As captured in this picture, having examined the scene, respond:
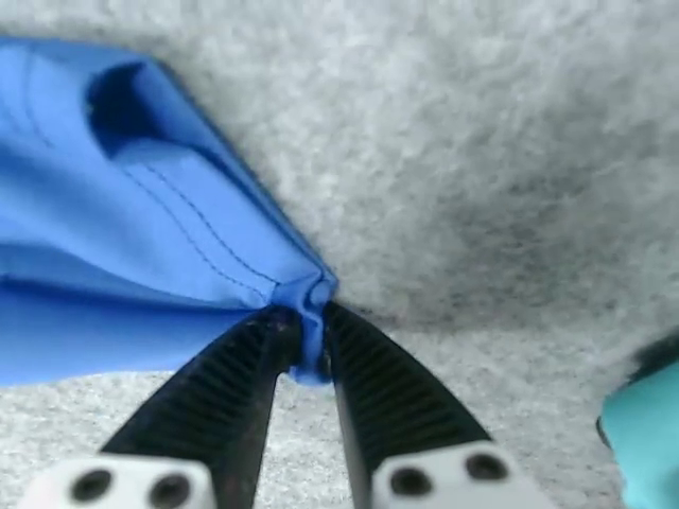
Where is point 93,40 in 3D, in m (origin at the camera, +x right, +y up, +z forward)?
(-0.040, 0.035, 0.081)

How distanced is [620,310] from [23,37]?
13.2 cm

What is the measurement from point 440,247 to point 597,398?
2.89 inches

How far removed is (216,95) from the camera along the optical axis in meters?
0.084

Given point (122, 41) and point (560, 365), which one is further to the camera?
point (560, 365)

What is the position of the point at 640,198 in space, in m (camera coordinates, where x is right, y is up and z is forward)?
(0.056, 0.009, 0.089)

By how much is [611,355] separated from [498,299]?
0.036m

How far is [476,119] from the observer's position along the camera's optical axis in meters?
0.082

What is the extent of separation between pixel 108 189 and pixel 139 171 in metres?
0.011

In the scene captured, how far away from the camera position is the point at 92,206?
0.104m

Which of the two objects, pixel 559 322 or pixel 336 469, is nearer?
pixel 559 322

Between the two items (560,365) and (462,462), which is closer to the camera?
(462,462)

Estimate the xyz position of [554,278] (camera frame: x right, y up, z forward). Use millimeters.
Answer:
(47, -6, 104)

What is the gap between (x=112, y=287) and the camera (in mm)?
124

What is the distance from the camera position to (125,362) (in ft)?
0.428

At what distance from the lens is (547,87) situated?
0.253ft

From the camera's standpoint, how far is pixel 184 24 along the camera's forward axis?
0.077m

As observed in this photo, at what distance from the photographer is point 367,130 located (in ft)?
0.281

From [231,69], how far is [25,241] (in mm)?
72

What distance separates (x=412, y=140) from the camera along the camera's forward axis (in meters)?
0.086

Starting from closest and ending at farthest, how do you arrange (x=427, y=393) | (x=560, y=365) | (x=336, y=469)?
(x=427, y=393), (x=560, y=365), (x=336, y=469)

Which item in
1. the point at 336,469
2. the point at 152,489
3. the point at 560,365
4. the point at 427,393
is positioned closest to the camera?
the point at 152,489

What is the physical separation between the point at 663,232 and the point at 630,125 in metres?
0.026
